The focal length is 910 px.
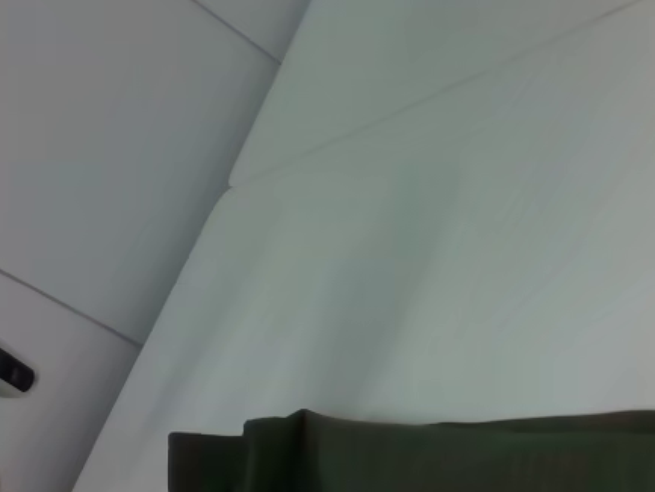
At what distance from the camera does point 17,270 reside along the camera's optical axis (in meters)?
1.001

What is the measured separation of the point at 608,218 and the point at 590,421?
0.396 feet

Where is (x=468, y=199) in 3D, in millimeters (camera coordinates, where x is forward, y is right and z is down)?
(602, 92, -31)

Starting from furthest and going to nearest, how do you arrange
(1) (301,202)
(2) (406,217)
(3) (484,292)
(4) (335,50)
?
(4) (335,50) → (1) (301,202) → (2) (406,217) → (3) (484,292)

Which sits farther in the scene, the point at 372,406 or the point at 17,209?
the point at 17,209

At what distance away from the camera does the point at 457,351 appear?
1.713 feet

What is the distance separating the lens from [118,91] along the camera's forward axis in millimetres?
1078

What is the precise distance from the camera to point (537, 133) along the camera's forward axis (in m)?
0.575

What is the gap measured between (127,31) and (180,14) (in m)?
0.074

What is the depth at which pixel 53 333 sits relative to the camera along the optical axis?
3.335 ft

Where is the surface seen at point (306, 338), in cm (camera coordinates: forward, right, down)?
(69.2, -1.6, 7.0)

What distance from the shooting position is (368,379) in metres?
0.587

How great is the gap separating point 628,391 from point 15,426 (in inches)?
29.79

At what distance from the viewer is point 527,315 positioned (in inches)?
19.25

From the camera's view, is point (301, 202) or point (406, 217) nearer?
point (406, 217)

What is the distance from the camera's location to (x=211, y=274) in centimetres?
95.7

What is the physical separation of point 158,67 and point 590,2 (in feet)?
2.057

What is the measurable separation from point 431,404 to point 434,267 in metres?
0.107

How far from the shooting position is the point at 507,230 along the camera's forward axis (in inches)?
21.51

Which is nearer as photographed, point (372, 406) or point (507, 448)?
point (507, 448)

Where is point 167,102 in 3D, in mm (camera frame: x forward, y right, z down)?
(1107, -195, -175)

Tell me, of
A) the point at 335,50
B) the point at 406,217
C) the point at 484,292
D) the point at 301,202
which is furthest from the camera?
the point at 335,50

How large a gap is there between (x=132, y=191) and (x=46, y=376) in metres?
0.232
